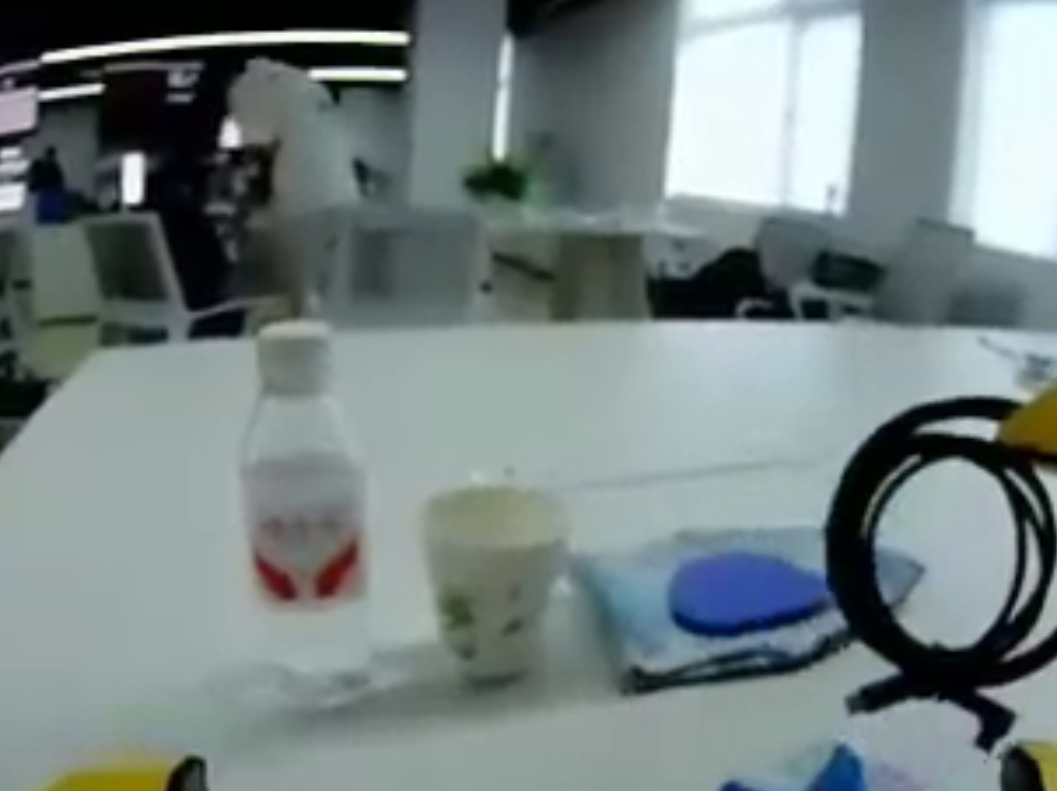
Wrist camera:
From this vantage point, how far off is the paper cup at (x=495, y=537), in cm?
35.4cm.
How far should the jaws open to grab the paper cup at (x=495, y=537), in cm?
5.7cm.
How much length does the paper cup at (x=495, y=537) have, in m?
0.099m.
